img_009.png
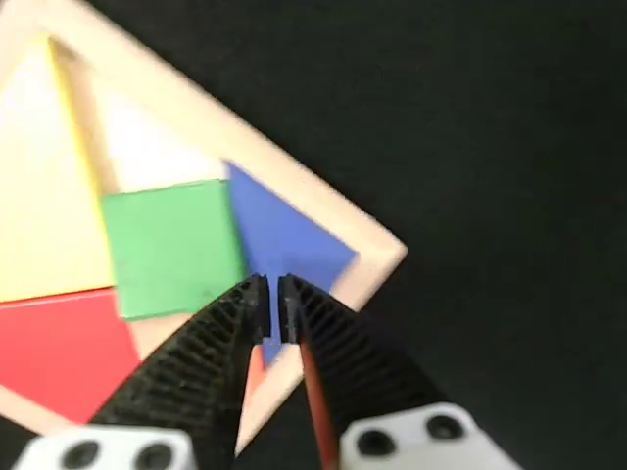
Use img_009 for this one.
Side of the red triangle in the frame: left.
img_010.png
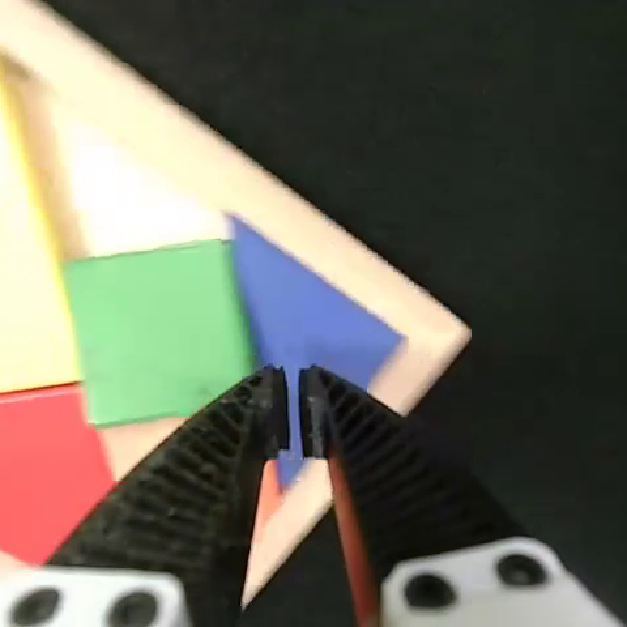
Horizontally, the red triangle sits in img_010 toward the left.
